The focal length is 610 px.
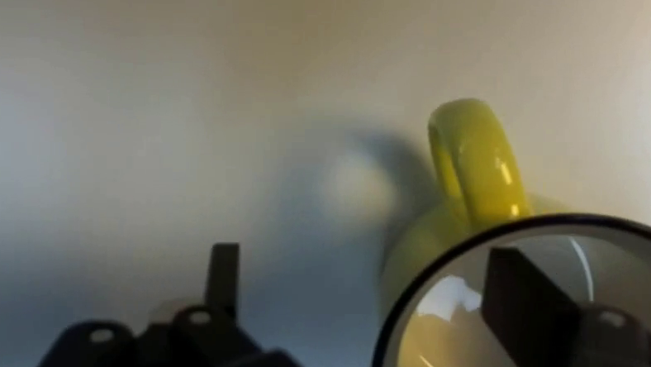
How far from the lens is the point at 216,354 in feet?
0.346

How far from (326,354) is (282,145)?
0.090m

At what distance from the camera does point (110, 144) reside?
9.73 inches

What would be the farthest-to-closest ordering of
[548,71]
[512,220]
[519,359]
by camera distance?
1. [548,71]
2. [512,220]
3. [519,359]

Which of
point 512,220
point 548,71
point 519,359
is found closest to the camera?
point 519,359

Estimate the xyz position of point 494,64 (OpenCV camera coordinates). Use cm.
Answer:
(6.2, -4.4, 23.6)

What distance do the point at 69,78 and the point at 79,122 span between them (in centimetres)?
1.9

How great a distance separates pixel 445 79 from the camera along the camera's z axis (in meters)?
0.238

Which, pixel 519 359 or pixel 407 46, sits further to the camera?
pixel 407 46

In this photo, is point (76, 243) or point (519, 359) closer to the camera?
point (519, 359)

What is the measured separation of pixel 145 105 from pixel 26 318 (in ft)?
0.372

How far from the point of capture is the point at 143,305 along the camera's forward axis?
0.258m

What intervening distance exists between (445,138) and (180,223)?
118 mm

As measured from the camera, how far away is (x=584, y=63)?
0.771 feet

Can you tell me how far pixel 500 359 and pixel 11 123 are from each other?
0.219m

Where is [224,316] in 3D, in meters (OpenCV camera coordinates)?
(-0.021, 0.027, 0.121)

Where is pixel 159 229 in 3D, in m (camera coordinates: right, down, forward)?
(-0.071, 0.020, 0.252)

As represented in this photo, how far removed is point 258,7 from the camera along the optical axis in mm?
235

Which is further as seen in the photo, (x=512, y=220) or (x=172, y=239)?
(x=172, y=239)

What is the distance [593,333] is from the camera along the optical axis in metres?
0.121

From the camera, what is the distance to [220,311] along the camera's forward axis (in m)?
0.122

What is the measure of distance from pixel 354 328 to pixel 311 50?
0.115m

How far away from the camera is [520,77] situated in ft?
0.776
